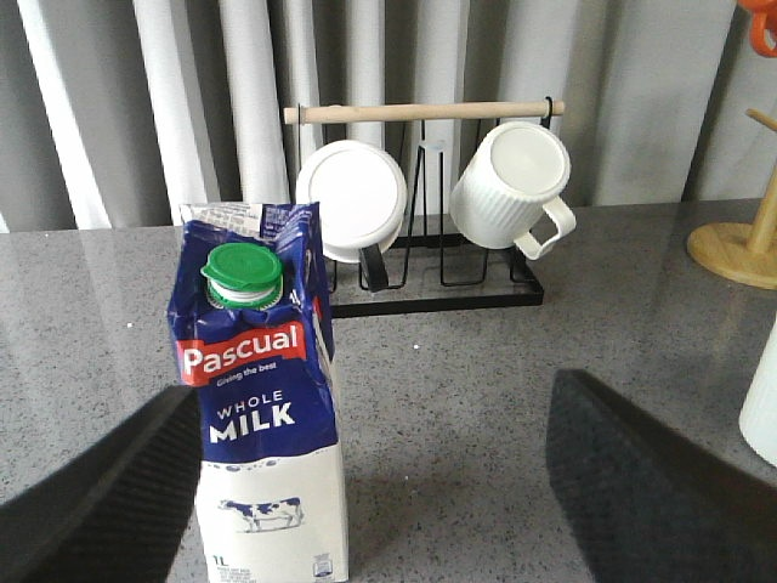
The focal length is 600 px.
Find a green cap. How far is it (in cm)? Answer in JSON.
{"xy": [244, 272], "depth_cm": 24.4}
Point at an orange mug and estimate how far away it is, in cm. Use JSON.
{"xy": [761, 33], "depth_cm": 49.4}
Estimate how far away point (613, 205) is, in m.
0.755
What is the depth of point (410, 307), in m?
0.545
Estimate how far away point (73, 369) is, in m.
0.483
